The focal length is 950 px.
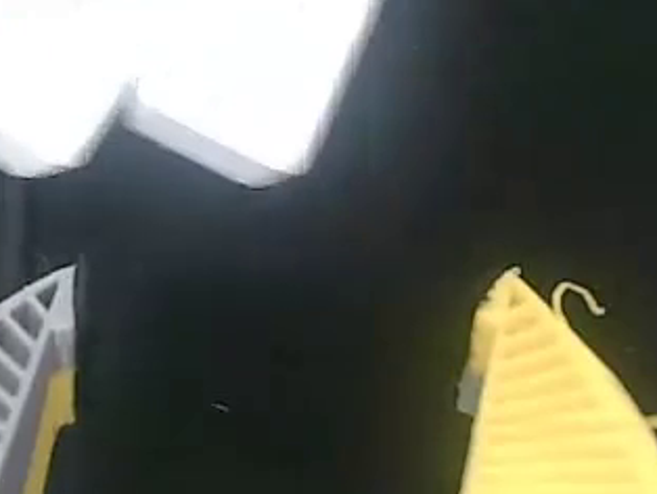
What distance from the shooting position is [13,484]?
98 millimetres

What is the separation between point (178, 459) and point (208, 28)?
7.5 cm

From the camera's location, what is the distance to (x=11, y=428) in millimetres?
99

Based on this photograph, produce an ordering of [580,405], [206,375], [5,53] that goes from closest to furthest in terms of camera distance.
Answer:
1. [580,405]
2. [5,53]
3. [206,375]

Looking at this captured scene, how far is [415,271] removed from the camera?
18.6 centimetres

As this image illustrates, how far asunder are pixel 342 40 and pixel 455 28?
0.040 meters

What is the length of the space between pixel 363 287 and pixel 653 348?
0.060 meters

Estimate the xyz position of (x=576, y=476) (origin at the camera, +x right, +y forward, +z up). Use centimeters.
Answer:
(2.3, 9.7, -2.1)

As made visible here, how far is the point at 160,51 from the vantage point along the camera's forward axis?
15.0 centimetres

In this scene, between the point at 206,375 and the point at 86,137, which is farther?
the point at 206,375

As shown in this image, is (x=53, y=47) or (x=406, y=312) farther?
(x=406, y=312)

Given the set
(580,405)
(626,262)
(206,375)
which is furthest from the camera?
(626,262)

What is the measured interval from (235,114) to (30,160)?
0.034 m

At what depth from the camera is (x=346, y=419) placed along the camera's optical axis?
0.180 meters

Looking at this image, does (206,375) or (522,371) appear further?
(206,375)

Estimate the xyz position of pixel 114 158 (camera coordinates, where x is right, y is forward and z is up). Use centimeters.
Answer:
(-3.8, 16.8, 1.6)

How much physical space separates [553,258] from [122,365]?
8.6cm

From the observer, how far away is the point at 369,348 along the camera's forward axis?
0.597 ft

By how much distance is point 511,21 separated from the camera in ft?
0.643

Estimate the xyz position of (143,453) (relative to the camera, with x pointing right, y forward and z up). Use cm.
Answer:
(-3.2, 16.7, -3.6)

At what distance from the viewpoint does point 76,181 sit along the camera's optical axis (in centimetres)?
16.5

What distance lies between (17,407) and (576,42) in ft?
0.467

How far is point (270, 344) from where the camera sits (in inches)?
6.92
